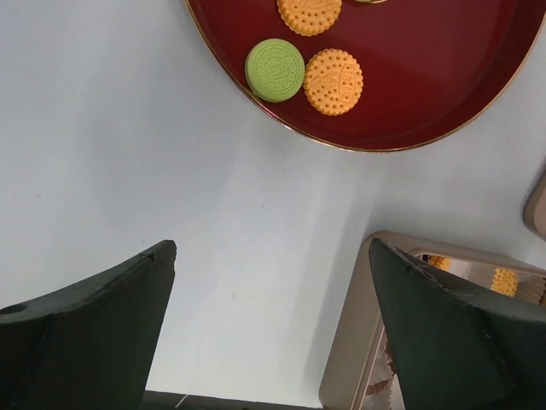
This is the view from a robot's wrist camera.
- how far ahead of the gripper tips is the green cookie seen at [275, 66] along its axis
- around 15.4 cm
- Work out how far left or right the red plate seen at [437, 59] is from the claw.
- right by 13.8 cm
- my fingertips and the orange cookie seen at [334, 81], less than 9 cm apart? (Y/N)
- N
- How far away from the viewer does the red plate sit?
- around 27.8 cm
